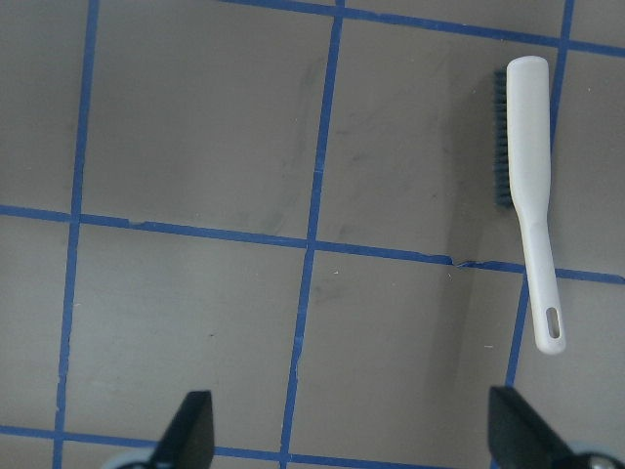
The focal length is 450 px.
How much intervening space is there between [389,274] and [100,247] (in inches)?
12.02

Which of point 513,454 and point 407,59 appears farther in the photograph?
point 407,59

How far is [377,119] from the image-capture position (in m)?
0.468

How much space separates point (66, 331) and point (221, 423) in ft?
0.630

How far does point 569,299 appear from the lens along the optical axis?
1.624 ft

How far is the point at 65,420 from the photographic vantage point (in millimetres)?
488

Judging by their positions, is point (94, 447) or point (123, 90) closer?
point (123, 90)

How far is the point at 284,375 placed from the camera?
0.492m

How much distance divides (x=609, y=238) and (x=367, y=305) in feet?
0.897

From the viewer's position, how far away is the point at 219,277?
0.478 metres

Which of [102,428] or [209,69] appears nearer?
[209,69]

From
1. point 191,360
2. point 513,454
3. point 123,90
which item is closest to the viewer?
point 513,454

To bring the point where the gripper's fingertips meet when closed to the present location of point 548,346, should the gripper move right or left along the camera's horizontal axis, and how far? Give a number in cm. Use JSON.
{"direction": "right", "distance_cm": 19.8}

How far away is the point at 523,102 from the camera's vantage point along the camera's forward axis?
419 millimetres

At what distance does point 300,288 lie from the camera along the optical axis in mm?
483

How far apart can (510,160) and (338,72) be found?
191mm

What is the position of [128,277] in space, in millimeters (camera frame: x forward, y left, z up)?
(475, 200, -49)

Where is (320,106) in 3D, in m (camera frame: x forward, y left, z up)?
(0.464, -0.002, 0.128)

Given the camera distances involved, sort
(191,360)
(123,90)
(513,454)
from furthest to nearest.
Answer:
(191,360) > (123,90) > (513,454)

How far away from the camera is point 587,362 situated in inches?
19.80

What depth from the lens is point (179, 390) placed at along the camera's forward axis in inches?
19.26

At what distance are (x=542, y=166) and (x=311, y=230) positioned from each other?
0.765 ft

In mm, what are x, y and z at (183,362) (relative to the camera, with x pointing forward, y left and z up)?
(486, 146, -142)

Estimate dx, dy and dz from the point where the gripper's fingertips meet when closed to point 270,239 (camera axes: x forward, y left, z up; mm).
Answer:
(317, 62, 51)

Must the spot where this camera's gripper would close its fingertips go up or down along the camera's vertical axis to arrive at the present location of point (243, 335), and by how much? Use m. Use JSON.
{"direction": "down", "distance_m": 0.052}

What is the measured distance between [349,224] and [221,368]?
20.8cm

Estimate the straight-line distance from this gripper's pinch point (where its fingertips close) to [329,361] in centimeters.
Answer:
34.2
